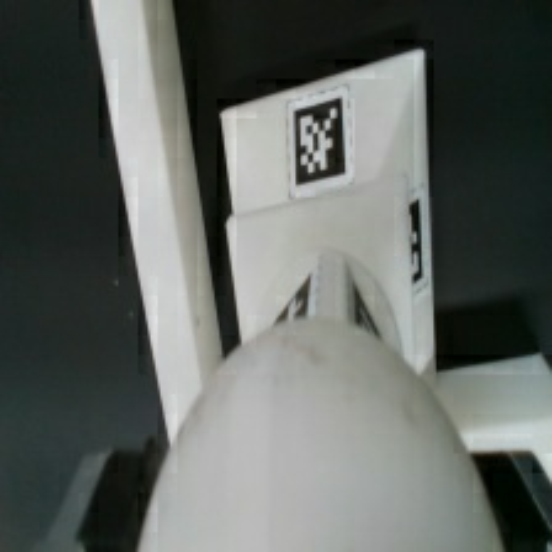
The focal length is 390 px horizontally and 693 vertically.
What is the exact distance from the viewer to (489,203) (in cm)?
17.0

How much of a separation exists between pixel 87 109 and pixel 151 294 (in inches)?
2.62

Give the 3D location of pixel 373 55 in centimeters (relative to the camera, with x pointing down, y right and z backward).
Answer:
(-5.2, 4.0, -16.6)

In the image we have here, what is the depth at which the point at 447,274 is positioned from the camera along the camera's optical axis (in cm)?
17.8

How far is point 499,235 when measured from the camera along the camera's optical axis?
0.17 meters

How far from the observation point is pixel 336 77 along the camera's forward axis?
162 mm

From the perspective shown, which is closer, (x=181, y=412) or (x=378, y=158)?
(x=378, y=158)

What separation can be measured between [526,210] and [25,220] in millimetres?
244

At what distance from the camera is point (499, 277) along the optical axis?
175mm

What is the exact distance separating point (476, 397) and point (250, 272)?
109 millimetres

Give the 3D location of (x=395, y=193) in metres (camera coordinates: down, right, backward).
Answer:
(-0.013, 0.034, -0.113)

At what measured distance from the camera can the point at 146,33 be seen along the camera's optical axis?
14.9 centimetres

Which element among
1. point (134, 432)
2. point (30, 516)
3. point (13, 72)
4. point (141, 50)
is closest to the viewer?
point (141, 50)

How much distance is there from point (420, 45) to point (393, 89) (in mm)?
20

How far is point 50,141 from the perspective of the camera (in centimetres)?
19.6

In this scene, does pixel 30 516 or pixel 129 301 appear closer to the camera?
pixel 129 301

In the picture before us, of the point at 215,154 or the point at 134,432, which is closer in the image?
the point at 215,154

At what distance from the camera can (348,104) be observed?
0.16m

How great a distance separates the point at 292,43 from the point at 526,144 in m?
0.10

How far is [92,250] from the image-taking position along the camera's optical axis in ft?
0.67

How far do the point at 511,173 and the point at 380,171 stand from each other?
2.38 inches

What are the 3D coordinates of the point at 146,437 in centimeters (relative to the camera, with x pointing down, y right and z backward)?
(5.3, -7.6, -22.2)

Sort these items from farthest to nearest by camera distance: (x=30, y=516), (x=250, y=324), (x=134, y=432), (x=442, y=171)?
(x=30, y=516) > (x=134, y=432) > (x=442, y=171) > (x=250, y=324)
